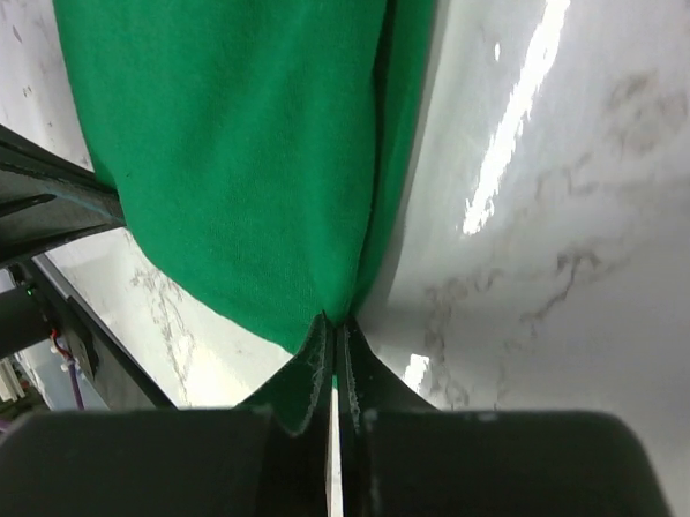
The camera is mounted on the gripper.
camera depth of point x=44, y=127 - 29.2 centimeters
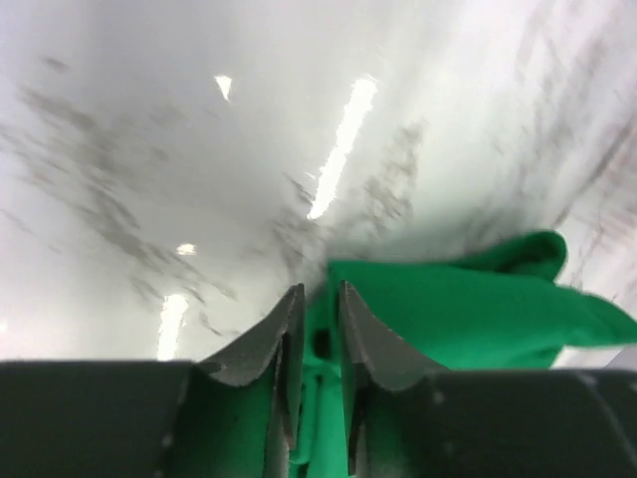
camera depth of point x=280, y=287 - 16.4 centimeters
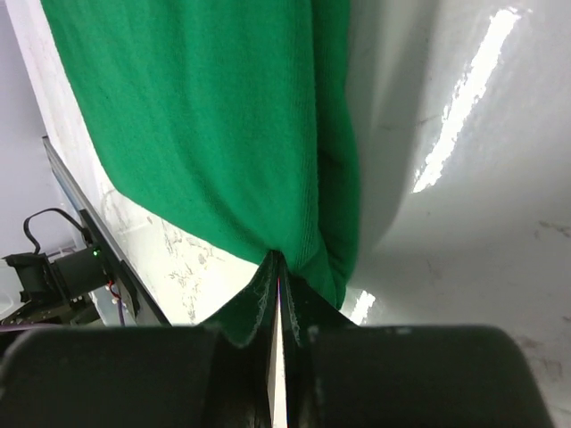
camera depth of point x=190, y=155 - 13.3 centimeters
